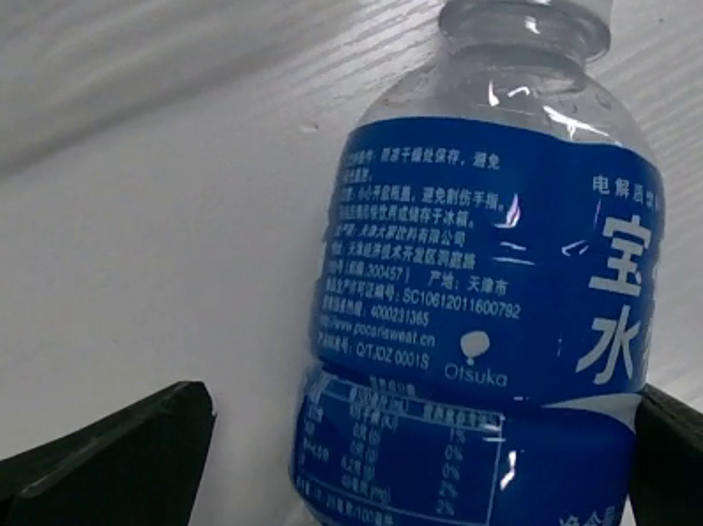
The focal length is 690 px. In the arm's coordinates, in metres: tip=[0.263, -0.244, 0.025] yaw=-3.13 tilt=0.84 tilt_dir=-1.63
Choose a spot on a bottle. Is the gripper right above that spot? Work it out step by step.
Bottle: pixel (484, 306)
Spot straight below the gripper: (408, 395)
Gap right in the image ≈ 0.010 m
Gap up in the image ≈ 0.021 m
Image right, in the arm's axes = (cos(yaw), sin(yaw)) = (cos(-3.13), sin(-3.13)) = (-1.000, -0.012)
Image up, in the arm's axes = (-sin(yaw), cos(yaw)) = (0.012, -1.000)
Move = gap right × image right + gap up × image up = 0.010 × (-1.000, -0.012) + 0.021 × (0.012, -1.000) = (-0.010, -0.021) m
Goal = tip + move = (0.263, -0.244) + (-0.010, -0.021) = (0.253, -0.265) m
Length of the move = √((-0.010)² + (-0.021)²) = 0.023 m
Lined up (within 0.02 m)? 0.023 ≥ 0.02, so no
